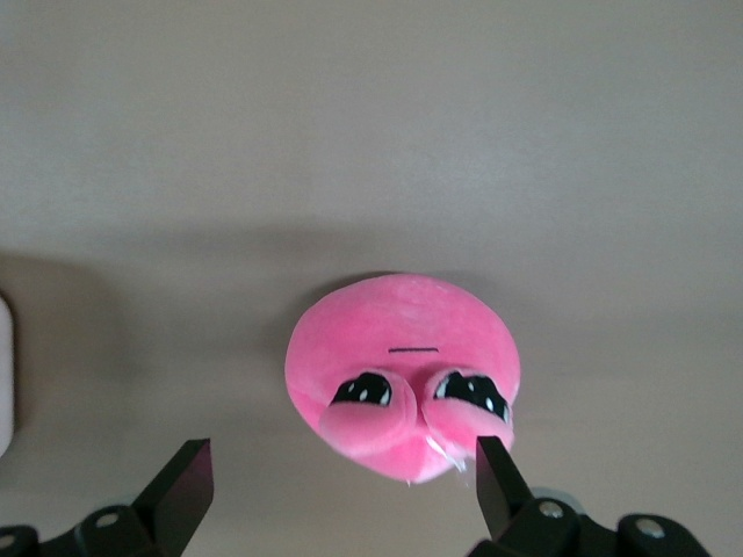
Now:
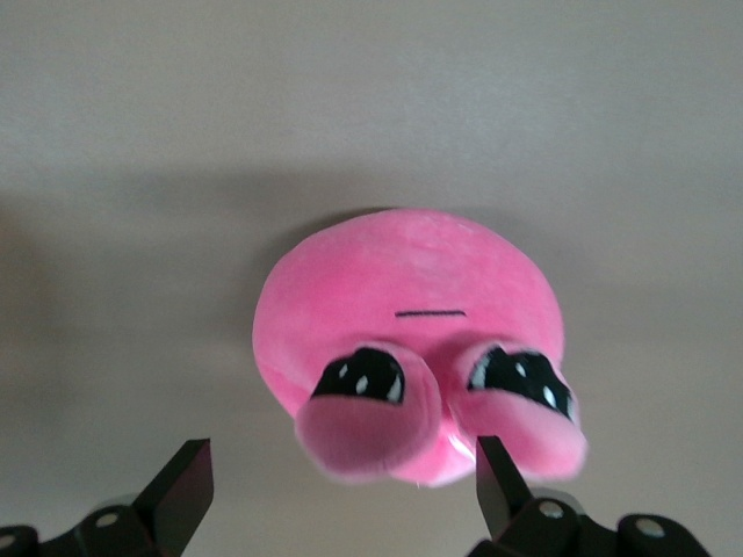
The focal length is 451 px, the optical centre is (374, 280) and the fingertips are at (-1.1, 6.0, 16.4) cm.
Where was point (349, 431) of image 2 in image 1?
[353, 423]
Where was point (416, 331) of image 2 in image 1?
[402, 362]
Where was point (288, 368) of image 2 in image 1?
[312, 390]
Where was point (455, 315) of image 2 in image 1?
[431, 350]
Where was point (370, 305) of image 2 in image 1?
[371, 344]
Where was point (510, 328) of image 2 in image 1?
[470, 361]
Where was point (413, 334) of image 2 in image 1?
[401, 364]
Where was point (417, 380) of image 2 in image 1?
[400, 392]
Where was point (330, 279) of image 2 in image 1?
[344, 324]
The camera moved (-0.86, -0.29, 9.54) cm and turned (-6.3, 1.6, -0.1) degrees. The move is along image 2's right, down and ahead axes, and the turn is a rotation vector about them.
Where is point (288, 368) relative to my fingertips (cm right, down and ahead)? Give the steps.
In image 1: (312, 390)
Lens distortion: small
Without the rotation = (312, 390) rotated by (6.3, -1.6, 0.1) degrees = (300, 339)
Disparity in y = 339 − 368 = -29 px
Pixels from centre = 339 − 280 = 59 px
Depth = (focal length × move down − pixels from centre × move ahead) ÷ disparity = (451 × (-0.29) − 59 × 9.54) ÷ (-29) = (-130.79 − 562.86) ÷ (-29) = -693.65 ÷ (-29) = 23.9 cm
Right of the camera = (x − centre x) × depth ÷ focal length = (288 − 374) × 23.9 ÷ 451 = -4.6 cm
Down from the camera = (y − centre y) × depth ÷ focal length = (368 − 280) × 23.9 ÷ 451 = 4.7 cm
From the fingertips = (right, down, depth) − fingertips = (-4.6, 4.7, 23.9) − (-1.1, 6.0, 16.4) = (-3.5, -1.3, 7.5) cm
Would closing now pinch that exact spot? no
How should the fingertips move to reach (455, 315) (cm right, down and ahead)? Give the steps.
In image 1: (431, 350)
Lens distortion: small
Without the rotation = (431, 350) rotated by (6.3, -1.6, 0.1) degrees = (418, 300)
Disparity in x = 418 − 455 = -37 px
Pixels from centre = 418 − 374 = 44 px
Depth = (focal length × move right − pixels from centre × move ahead) ÷ disparity = (451 × (-0.86) − 44 × 9.54) ÷ (-37) = (-387.86 − 419.76) ÷ (-37) = -807.62 ÷ (-37) = 21.8 cm
Right of the camera = (x − centre x) × depth ÷ focal length = (455 − 374) × 21.8 ÷ 451 = 3.9 cm
Down from the camera = (y − centre y) × depth ÷ focal length = (315 − 280) × 21.8 ÷ 451 = 1.7 cm
From the fingertips = (right, down, depth) − fingertips = (3.9, 1.7, 21.8) − (-1.1, 6.0, 16.4) = (5.0, -4.3, 5.4) cm
Would closing now pinch that exact spot? no
